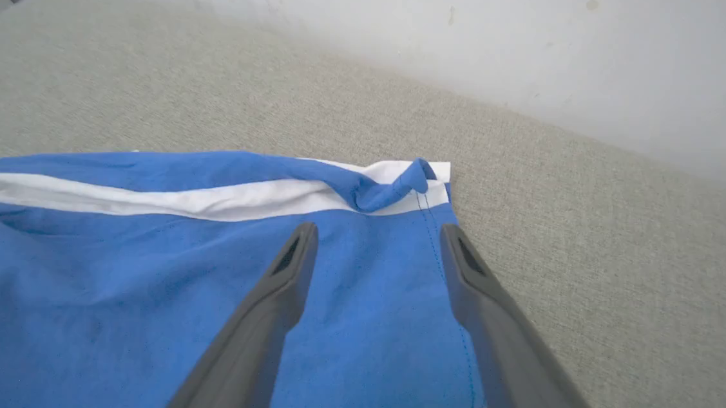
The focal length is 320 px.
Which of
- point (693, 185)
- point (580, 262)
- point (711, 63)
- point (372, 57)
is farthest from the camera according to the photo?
point (372, 57)

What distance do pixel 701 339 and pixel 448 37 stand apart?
34.0 cm

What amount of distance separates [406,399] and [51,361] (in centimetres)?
15.5

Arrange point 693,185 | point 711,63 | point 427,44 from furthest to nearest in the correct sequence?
point 427,44 → point 711,63 → point 693,185

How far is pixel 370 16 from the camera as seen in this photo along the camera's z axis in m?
0.38

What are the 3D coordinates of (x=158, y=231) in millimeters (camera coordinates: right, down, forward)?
(-112, 15, 178)

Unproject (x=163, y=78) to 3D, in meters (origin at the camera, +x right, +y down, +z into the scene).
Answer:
(-0.172, -0.109, 0.275)

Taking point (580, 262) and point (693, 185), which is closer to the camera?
point (580, 262)

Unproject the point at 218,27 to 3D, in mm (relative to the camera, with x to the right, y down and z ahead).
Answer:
(-151, -184, 327)

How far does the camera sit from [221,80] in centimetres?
27.4

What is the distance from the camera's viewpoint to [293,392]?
0.451 ft

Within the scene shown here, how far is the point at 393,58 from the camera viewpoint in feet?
1.35

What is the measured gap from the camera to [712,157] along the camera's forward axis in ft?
1.04

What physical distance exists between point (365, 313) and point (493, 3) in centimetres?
31.5

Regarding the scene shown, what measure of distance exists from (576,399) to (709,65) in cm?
37.0

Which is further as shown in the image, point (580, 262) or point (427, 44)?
point (427, 44)

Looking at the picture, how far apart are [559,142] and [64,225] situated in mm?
339

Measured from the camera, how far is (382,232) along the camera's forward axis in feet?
0.61

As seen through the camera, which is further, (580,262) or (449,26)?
(449,26)

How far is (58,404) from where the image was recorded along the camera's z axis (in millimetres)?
134

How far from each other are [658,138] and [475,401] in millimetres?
383

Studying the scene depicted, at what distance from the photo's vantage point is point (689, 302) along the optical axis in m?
0.17

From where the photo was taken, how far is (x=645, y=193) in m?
0.22
